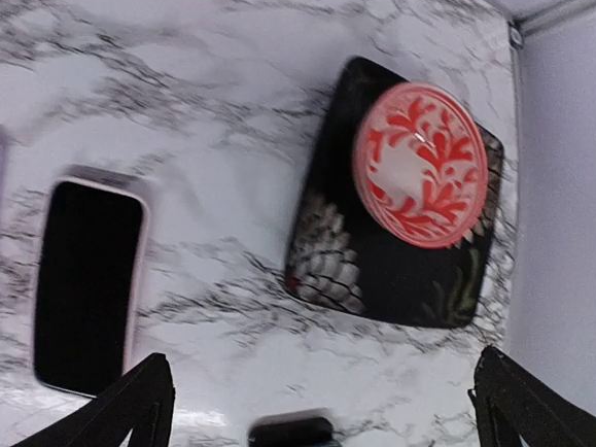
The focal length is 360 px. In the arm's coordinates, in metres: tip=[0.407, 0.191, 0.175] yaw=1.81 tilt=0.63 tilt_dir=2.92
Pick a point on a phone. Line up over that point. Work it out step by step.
Phone: pixel (95, 231)
Where the gripper would land: (252, 292)
Offset right in the picture ≈ -0.107 m
Offset up in the picture ≈ 0.042 m
Picture right, in the arm's axes = (cos(yaw), sin(yaw)) = (cos(1.81), sin(1.81)) = (-0.237, 0.972)
Picture up, in the arm's axes = (-sin(yaw), cos(yaw)) = (-0.972, -0.237)
Move = offset right × picture right + offset up × picture up = -0.107 × (-0.237, 0.972) + 0.042 × (-0.972, -0.237) = (-0.015, -0.114) m
New position = tip + move = (0.407, 0.191) + (-0.015, -0.114) = (0.392, 0.077) m
Distance to move = √((-0.015)² + (-0.114)²) = 0.115 m
Lined up before the move (within 0.02 m)? 0.115 ≥ 0.02, so no
